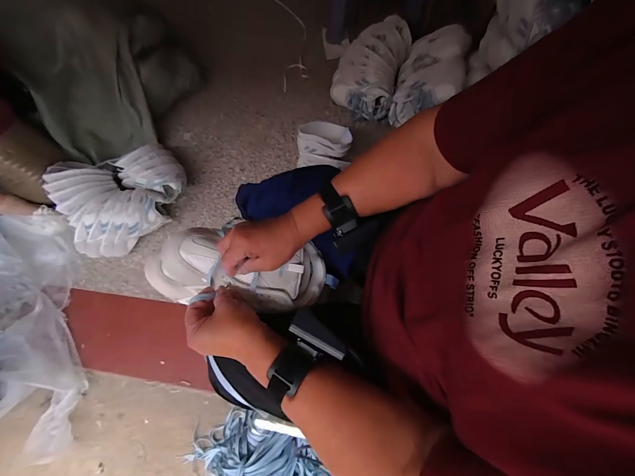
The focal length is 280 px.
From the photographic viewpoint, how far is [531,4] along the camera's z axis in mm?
657

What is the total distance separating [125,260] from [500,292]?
1.04 metres

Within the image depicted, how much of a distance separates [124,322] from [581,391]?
1019 mm

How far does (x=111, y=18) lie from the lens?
100.4cm

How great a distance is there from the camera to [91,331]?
834 millimetres

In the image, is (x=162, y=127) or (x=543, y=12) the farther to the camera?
(x=162, y=127)

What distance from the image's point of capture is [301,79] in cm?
113.7

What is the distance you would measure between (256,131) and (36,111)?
0.70 metres

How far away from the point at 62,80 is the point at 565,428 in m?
1.49

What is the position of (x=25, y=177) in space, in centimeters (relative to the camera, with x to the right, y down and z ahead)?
(-92.1, -19.1, 88.4)

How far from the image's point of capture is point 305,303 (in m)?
0.42

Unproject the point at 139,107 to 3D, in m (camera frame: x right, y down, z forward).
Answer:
(-0.634, -0.465, 0.998)

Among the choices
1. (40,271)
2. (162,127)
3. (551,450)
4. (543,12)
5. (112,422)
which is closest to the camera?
(551,450)

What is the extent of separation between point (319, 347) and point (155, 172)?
822 mm

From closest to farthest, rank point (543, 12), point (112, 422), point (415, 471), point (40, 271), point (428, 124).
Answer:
point (415, 471) → point (428, 124) → point (543, 12) → point (112, 422) → point (40, 271)

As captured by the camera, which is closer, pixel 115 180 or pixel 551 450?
pixel 551 450

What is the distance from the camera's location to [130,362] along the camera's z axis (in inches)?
31.40

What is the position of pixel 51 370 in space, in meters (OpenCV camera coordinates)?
(-0.725, 0.362, 0.765)

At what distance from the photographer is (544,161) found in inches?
7.24

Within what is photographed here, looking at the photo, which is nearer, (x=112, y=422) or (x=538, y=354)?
(x=538, y=354)

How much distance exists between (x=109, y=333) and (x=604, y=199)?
1.08m

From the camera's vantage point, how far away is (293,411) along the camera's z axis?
27.3 cm

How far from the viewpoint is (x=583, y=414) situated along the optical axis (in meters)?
0.14
